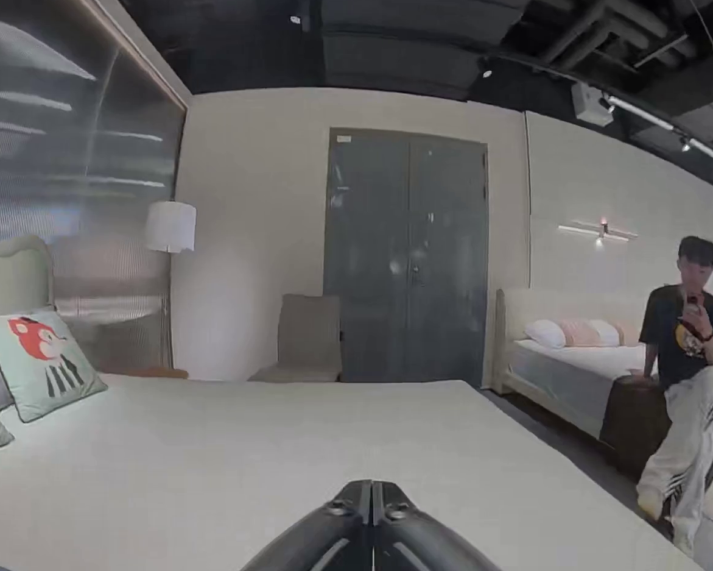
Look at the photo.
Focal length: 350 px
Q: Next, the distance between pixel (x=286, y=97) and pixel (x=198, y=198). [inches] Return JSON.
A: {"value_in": 47.3}
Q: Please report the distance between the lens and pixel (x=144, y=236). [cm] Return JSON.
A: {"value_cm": 206.7}
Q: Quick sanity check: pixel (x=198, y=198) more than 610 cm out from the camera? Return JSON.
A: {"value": false}
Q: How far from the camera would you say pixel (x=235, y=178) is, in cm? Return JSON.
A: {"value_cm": 285.5}
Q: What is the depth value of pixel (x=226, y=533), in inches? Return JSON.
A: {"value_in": 16.1}
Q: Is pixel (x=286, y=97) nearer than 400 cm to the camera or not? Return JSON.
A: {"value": true}
